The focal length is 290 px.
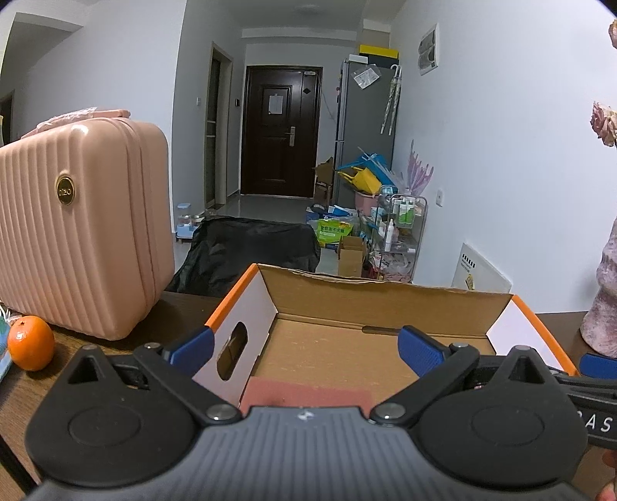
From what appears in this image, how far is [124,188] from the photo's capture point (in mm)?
223

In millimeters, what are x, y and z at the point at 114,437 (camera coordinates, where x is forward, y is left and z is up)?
(41, 40, -37)

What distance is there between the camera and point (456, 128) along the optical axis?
1.290 meters

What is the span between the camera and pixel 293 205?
4.129 m

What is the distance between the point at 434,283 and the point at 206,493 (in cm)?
168.7

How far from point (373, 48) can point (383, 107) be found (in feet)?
2.273

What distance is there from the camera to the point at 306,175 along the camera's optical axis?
14.567 ft

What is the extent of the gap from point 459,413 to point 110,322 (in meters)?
0.298

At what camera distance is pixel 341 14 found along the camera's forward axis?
266.9cm

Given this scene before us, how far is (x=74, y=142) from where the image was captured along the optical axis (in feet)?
0.547

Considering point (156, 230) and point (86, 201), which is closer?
point (86, 201)

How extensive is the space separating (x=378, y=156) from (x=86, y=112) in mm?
2265

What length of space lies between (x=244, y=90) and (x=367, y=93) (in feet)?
7.896

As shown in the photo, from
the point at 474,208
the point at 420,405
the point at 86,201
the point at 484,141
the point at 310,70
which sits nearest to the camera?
the point at 420,405

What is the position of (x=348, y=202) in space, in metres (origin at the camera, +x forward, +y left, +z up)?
(2.748, -0.399, 0.537)

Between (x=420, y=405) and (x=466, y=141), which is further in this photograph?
(x=466, y=141)

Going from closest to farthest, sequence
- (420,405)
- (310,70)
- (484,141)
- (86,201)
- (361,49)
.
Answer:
1. (420,405)
2. (86,201)
3. (484,141)
4. (361,49)
5. (310,70)

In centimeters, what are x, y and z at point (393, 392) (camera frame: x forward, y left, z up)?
(24.9, -8.4, -13.1)

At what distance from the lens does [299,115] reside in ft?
13.301

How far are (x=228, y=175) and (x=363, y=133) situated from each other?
2.101m

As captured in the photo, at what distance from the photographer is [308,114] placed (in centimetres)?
404.7

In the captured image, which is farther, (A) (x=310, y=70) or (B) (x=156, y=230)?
(A) (x=310, y=70)

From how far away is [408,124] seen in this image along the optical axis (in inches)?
83.35
